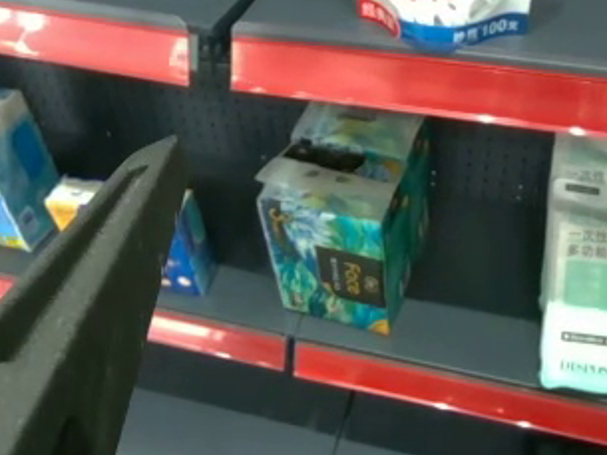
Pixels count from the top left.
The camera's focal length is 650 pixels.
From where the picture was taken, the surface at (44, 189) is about 32.6 inches away.
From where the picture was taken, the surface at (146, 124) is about 36.2 inches away.
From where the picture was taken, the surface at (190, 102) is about 34.4 inches away.
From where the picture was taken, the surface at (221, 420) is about 40.1 inches away.
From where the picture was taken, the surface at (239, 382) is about 41.5 inches away.
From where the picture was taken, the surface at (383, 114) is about 27.1 inches away.
